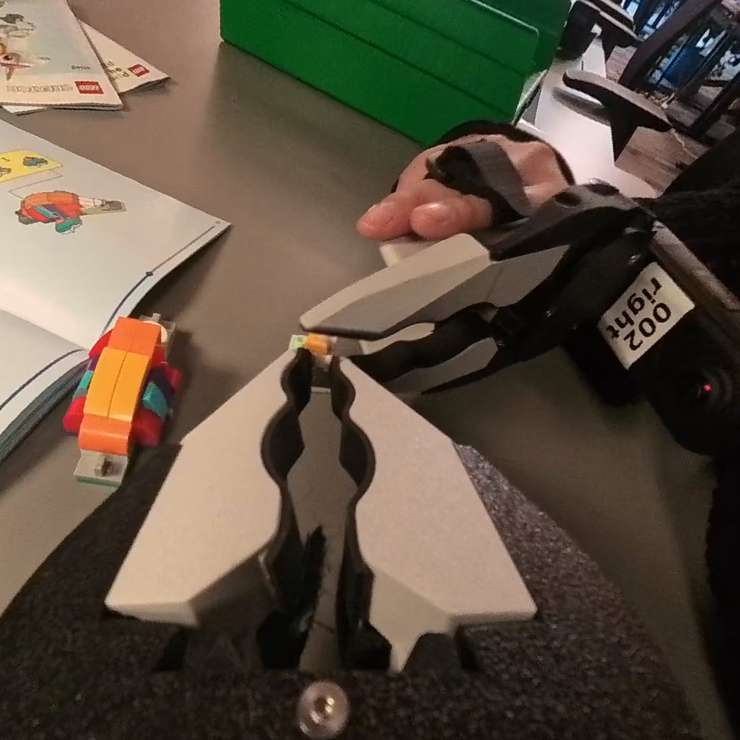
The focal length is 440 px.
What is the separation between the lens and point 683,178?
104.1cm

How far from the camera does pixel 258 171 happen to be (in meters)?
0.31

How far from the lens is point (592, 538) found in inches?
8.29

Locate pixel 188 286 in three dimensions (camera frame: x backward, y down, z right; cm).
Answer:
(-22.2, -4.2, -9.5)

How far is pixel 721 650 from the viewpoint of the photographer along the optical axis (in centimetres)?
19.7

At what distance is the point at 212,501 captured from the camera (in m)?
0.08

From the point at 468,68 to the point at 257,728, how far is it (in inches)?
17.25

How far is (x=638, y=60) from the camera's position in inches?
79.24

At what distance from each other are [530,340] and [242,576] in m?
0.18

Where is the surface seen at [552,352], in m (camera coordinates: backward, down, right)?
(-0.298, -0.008, 0.113)

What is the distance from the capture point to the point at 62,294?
7.07 inches

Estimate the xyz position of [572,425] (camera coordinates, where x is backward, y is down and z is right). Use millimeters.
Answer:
(-257, 33, 109)

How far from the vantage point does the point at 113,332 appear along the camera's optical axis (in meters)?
0.15

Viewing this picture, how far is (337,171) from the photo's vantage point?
1.147 feet
